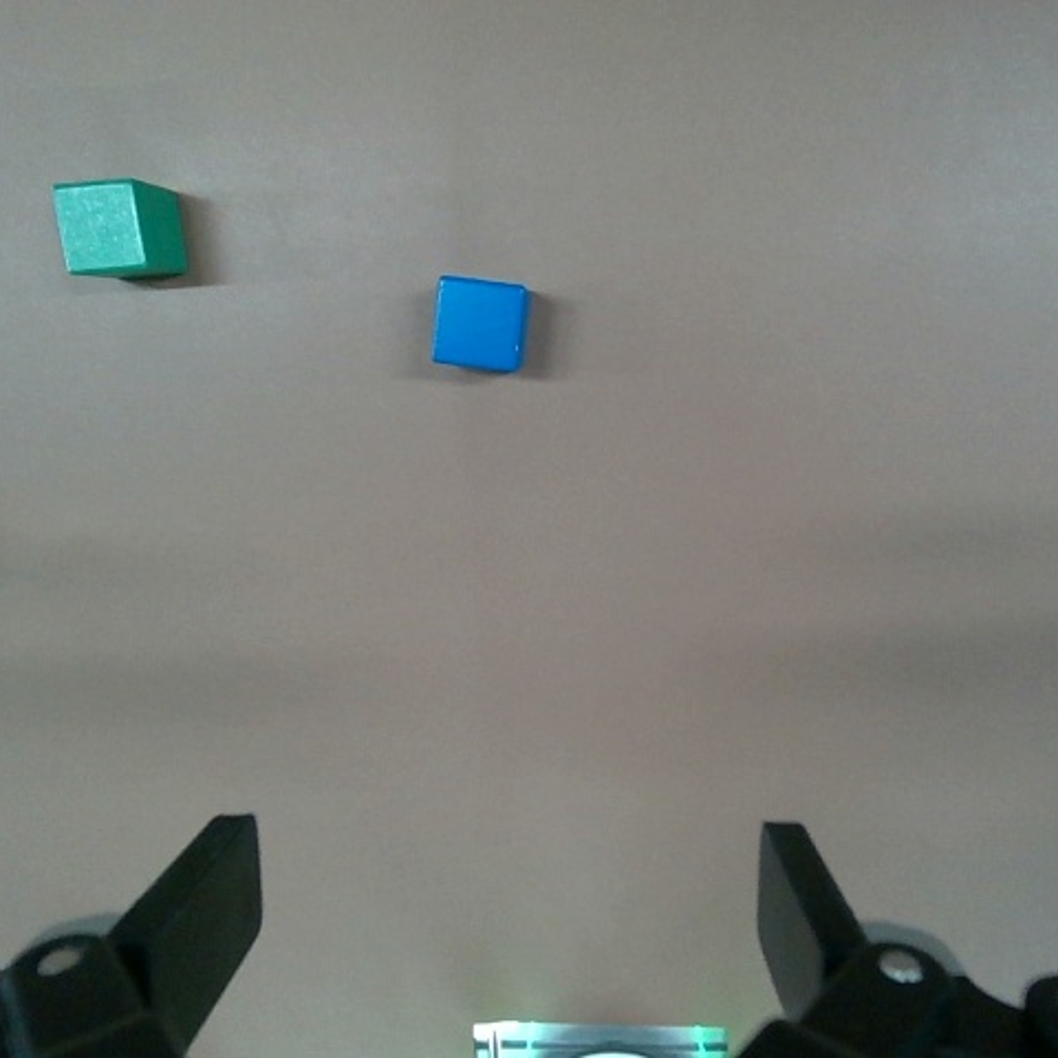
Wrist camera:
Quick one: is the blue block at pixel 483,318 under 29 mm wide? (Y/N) N
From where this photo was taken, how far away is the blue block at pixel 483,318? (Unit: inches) about 19.5 in
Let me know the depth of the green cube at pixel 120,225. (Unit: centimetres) about 48.8 cm
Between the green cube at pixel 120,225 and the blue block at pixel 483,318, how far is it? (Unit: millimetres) about 216 mm
